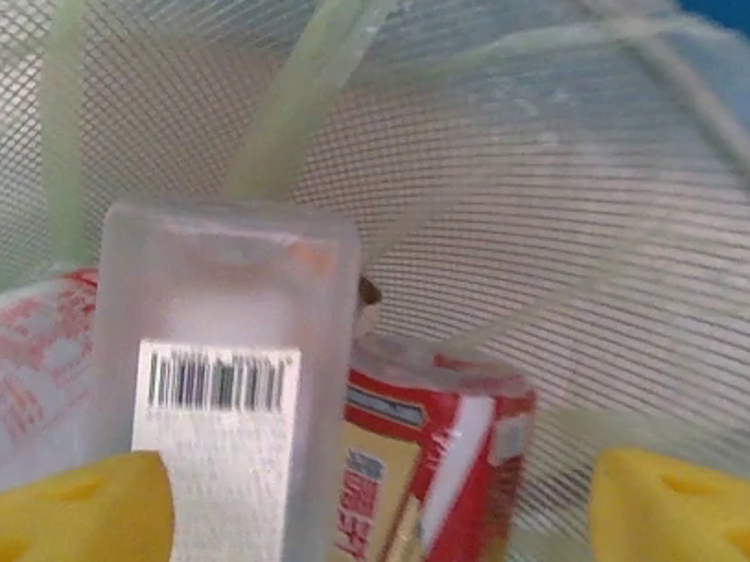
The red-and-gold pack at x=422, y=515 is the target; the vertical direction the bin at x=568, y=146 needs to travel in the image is down.
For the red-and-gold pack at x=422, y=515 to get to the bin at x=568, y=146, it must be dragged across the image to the right.
